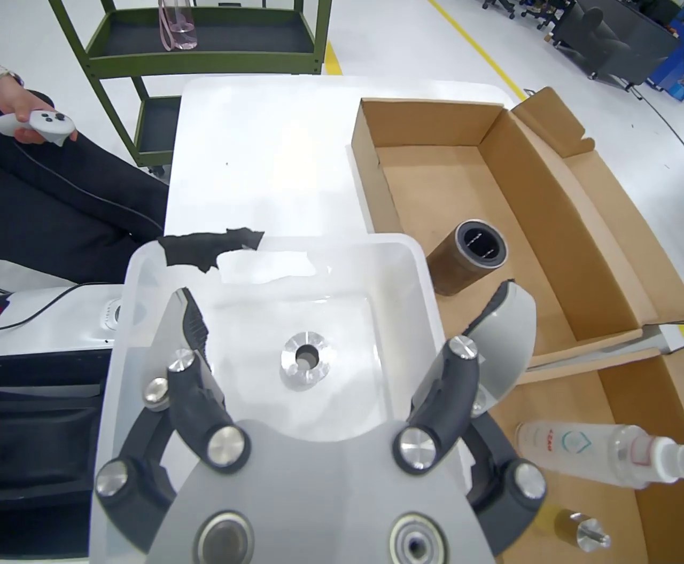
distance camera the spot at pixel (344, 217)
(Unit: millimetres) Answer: 311
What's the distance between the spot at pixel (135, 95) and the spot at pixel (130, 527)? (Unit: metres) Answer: 1.800
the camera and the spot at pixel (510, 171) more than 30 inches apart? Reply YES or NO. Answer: NO.
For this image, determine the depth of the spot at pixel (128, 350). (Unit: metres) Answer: 0.143
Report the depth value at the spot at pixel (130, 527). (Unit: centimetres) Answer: 5.6
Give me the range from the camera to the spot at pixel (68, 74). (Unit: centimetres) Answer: 127.4
